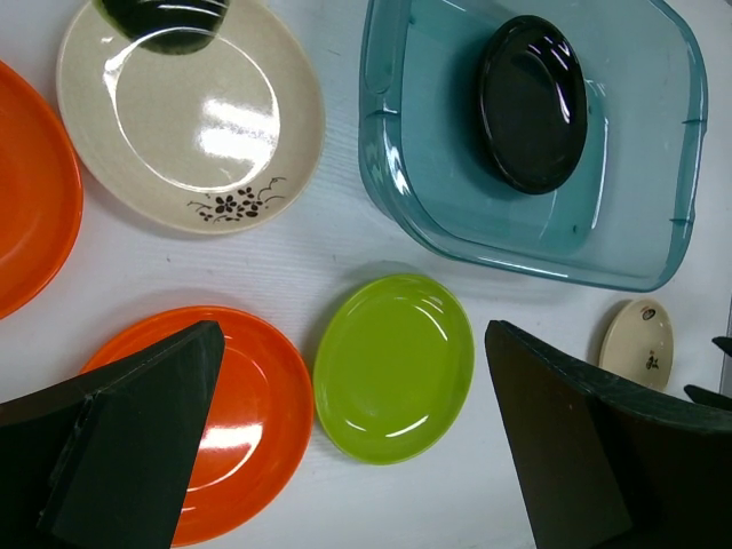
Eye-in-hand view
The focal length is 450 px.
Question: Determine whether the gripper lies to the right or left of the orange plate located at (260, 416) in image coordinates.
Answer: Right

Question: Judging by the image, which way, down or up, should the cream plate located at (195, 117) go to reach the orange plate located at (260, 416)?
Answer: Down

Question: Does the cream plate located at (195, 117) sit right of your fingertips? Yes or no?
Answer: No

